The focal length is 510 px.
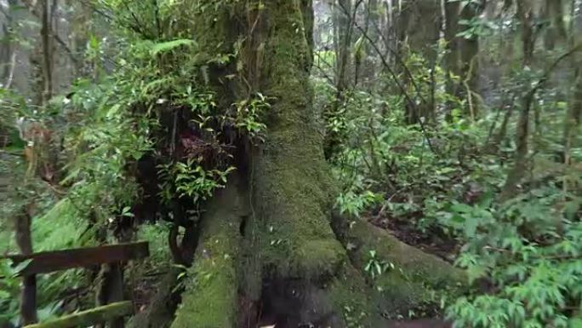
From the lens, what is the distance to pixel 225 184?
14.5ft

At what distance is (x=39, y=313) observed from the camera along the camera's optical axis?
168 inches

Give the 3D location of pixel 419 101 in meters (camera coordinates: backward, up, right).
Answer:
(-7.28, 0.89, 1.85)

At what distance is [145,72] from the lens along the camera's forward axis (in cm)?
431

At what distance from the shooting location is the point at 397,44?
7930 millimetres

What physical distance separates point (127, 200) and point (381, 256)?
2222 millimetres

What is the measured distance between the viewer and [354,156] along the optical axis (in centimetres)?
554

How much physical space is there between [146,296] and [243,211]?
155 centimetres

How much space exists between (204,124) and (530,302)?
9.25ft

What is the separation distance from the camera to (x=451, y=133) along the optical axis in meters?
6.31

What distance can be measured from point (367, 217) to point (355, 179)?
47 centimetres

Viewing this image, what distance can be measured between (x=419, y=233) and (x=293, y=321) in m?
1.76

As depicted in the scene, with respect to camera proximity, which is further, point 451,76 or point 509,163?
point 451,76

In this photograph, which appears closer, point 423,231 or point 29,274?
point 29,274

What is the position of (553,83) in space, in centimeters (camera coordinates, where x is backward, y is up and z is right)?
(-447, 71, 231)

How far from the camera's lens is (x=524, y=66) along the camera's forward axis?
5012 millimetres

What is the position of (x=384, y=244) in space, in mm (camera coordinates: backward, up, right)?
(-4465, -712, 820)

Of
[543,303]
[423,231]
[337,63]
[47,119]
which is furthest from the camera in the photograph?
[337,63]

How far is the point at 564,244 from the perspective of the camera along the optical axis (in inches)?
144

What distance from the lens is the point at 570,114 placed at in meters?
4.32

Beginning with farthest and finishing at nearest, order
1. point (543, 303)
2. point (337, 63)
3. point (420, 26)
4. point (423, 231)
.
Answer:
point (420, 26)
point (337, 63)
point (423, 231)
point (543, 303)

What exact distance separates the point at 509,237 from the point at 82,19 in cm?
526

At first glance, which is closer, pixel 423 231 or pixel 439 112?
pixel 423 231
